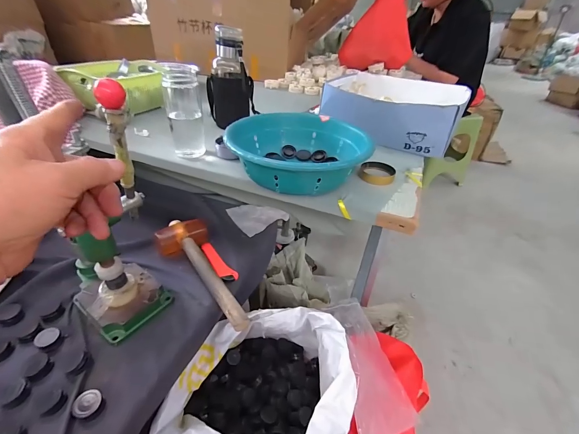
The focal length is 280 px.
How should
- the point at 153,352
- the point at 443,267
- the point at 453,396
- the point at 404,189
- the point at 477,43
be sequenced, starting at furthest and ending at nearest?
the point at 443,267 → the point at 477,43 → the point at 453,396 → the point at 404,189 → the point at 153,352

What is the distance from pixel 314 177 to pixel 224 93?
0.415m

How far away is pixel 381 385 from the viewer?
64.2 cm

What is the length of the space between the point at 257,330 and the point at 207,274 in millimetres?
183

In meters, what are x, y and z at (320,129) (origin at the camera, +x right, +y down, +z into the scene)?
(0.068, -0.193, 0.624)

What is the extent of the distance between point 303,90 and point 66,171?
1.093 meters

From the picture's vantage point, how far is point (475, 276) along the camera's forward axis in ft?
5.113

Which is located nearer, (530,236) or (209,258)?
(209,258)

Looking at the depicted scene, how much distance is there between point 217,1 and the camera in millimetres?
1136

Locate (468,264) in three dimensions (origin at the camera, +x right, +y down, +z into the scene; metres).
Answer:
(1.008, 0.268, 1.596)

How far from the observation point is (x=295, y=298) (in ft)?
2.340

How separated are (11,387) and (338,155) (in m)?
0.661

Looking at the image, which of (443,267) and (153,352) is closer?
(153,352)

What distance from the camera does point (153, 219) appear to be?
765mm

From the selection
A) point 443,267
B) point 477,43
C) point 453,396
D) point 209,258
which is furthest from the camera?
point 443,267

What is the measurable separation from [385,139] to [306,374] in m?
0.585

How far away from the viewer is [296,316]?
0.627 m

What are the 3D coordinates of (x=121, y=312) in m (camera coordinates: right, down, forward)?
(-0.285, 0.162, 0.482)

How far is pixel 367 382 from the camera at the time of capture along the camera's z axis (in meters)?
0.600

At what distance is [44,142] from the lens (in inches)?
7.45

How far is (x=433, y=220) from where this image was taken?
5.884 feet

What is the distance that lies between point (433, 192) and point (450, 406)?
133.7cm

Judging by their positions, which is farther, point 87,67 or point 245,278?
point 87,67
